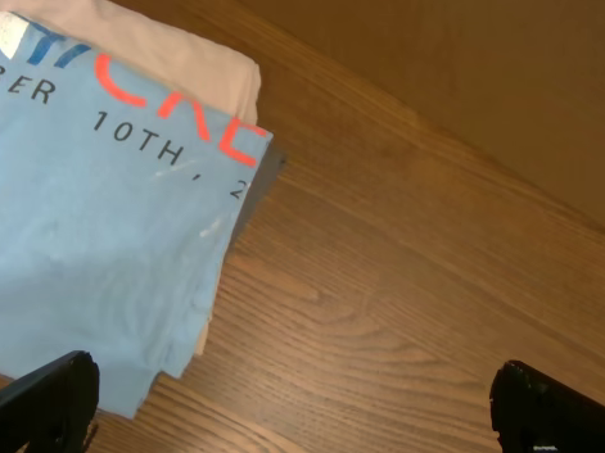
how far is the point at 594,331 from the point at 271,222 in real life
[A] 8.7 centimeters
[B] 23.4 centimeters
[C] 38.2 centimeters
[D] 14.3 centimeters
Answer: [C] 38.2 centimeters
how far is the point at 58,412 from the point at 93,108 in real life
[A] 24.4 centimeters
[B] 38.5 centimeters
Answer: [A] 24.4 centimeters
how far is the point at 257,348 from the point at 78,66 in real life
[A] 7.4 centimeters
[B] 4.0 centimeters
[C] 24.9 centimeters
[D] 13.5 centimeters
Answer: [C] 24.9 centimeters
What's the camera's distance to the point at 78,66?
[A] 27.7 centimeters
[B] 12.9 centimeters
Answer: [A] 27.7 centimeters
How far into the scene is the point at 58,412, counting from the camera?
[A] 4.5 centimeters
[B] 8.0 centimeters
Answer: [B] 8.0 centimeters
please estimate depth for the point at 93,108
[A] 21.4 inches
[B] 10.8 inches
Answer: [B] 10.8 inches
